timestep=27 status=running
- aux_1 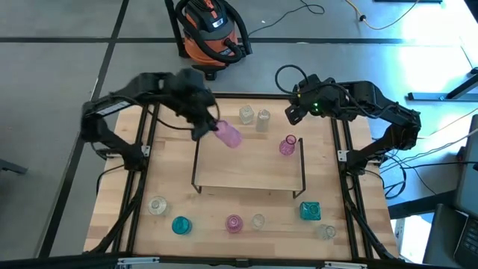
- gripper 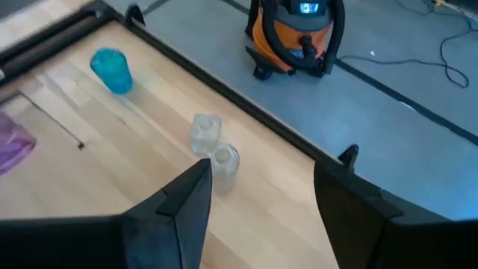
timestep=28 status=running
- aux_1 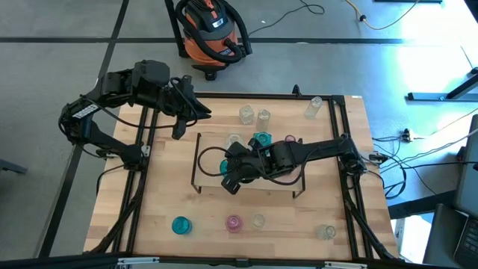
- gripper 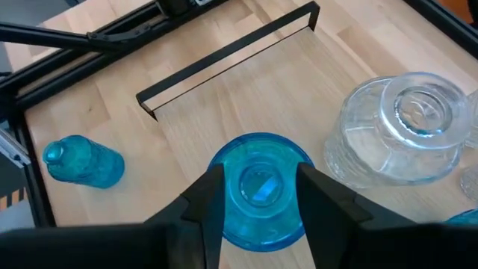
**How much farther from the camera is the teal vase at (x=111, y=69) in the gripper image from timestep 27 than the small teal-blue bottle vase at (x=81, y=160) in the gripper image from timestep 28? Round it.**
0.17 m.

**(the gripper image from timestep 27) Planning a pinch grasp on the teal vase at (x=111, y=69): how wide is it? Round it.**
0.07 m.

